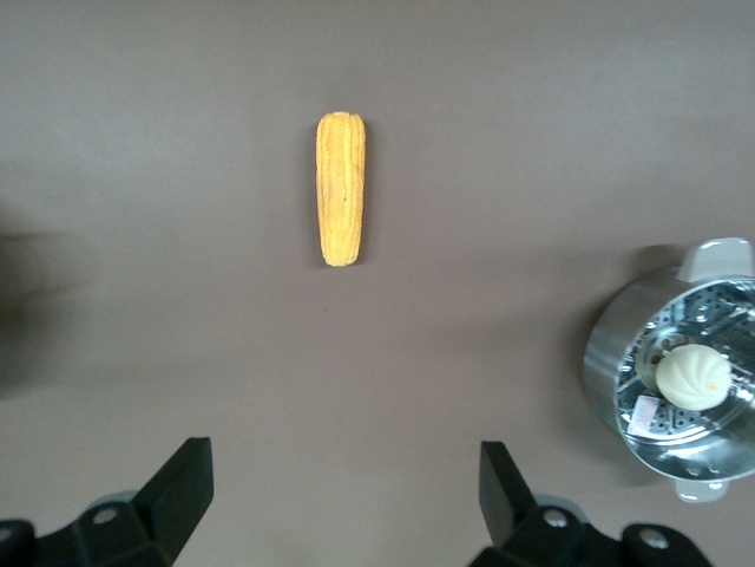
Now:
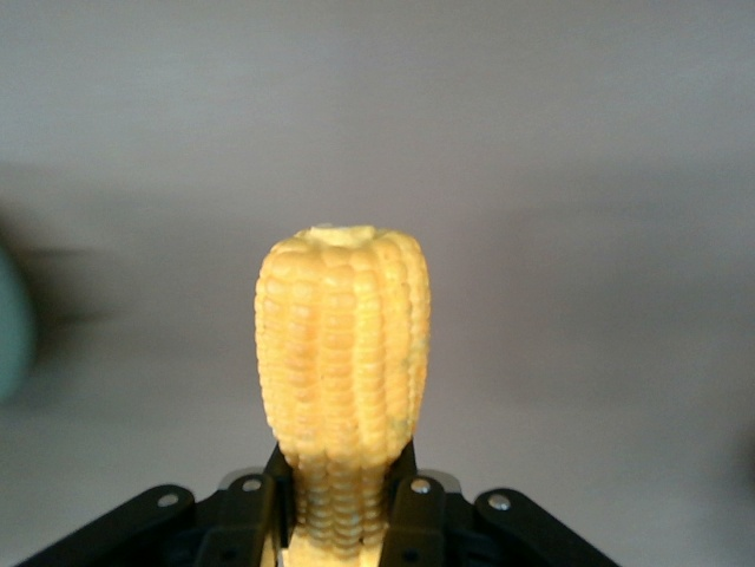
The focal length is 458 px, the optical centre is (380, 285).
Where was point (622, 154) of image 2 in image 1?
[435, 138]
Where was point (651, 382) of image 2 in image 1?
[483, 303]
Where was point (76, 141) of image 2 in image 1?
[30, 143]
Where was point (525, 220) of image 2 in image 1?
[377, 187]
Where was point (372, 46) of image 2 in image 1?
[260, 71]
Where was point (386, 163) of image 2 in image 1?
[276, 151]
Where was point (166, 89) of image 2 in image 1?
[107, 102]
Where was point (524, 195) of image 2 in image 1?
[374, 169]
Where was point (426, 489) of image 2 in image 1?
on the gripper
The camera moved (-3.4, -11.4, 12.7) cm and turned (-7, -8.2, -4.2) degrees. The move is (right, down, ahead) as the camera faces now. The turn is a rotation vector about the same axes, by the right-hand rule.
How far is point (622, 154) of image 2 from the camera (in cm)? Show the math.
Same point in image 1: (435, 138)
Lens distortion: small
With the camera's turn undone = (435, 138) rotated by (7, 8.2, 4.2) degrees = (521, 75)
Parallax in x = 521 − 622 = -101 px
Pixels from centre = 521 − 380 = 141 px
Depth = (focal length × move right − pixels from centre × move ahead) / parallax = (458 × (-3.4) − 141 × 12.7) / (-101) = (-1557.2 − 1790.7) / (-101) = -3347.9 / (-101) = 33.1 cm
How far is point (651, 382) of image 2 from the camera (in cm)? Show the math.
Same point in image 1: (483, 303)
Lens distortion: small
With the camera's turn undone = (483, 303) rotated by (7, 8.2, 4.2) degrees = (555, 257)
Parallax in y = 257 − 382 = -125 px
Pixels from centre = 257 − 285 = -28 px
Depth = (focal length × move down − pixels from centre × move ahead) / parallax = (458 × (-11.4) − (-28) × 12.7) / (-125) = (-5221.2 − (-355.6)) / (-125) = -4865.6 / (-125) = 38.9 cm
